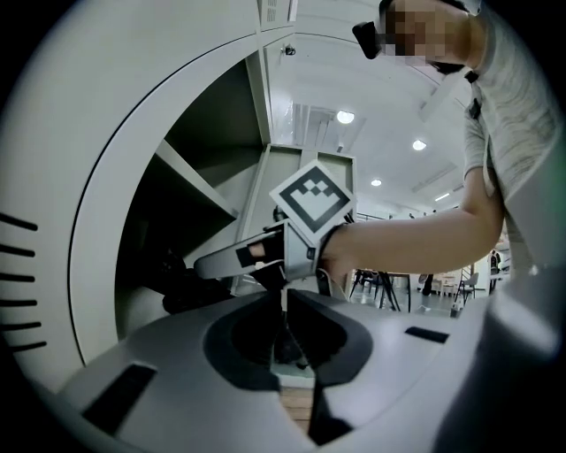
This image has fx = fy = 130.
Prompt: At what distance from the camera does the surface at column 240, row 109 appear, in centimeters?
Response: 23.7 cm

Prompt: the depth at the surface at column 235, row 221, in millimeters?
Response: 340 mm

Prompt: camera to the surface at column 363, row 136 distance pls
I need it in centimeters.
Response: 259.4 cm

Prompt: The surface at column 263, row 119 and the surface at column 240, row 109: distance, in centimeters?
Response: 5.6 cm

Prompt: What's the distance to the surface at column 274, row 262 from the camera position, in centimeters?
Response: 12.4 cm

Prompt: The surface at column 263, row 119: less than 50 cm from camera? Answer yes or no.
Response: yes

